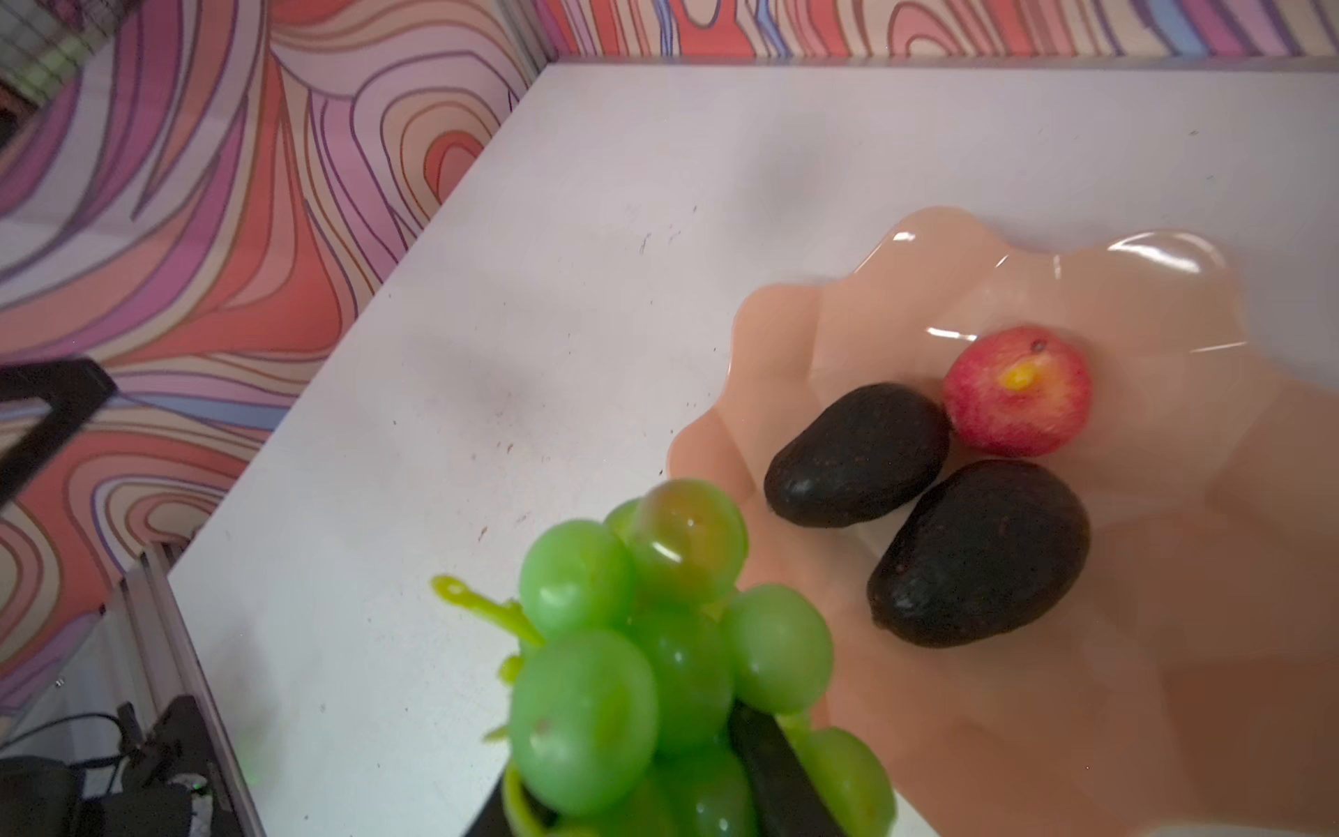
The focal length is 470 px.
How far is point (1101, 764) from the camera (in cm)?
16.7
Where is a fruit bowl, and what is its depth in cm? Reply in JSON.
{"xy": [1146, 713], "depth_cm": 17.3}
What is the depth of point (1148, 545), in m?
0.203
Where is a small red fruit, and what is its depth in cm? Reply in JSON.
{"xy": [1015, 385], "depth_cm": 20.8}
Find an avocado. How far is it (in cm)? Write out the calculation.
Position in the image: (983, 559)
Edges: (928, 646), (1043, 468)
Apparent size = √((1043 - 928)² + (646 - 468)²) = 212 px
True size ≈ 8.6 cm
Depth = focal length · true size / apparent size = 470 · 8.6 / 212 = 19.1 cm
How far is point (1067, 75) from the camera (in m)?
0.325
